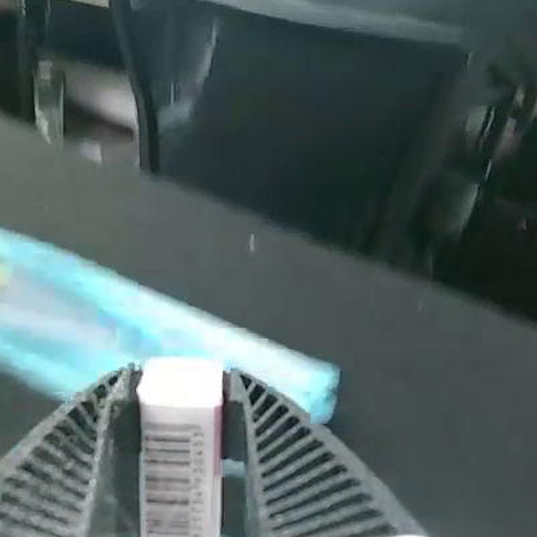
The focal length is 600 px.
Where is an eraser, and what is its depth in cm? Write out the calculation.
Location: (177, 461)
Edge pixels: (140, 481), (221, 481)
Size in the image = 221 - 140 = 81 px
Physical size ≈ 1.7 cm
Depth = focal length · physical size / size in the image = 600 · 1.7 / 81 = 12.6 cm
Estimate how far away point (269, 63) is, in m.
0.677
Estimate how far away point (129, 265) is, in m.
0.431
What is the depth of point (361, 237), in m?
0.731
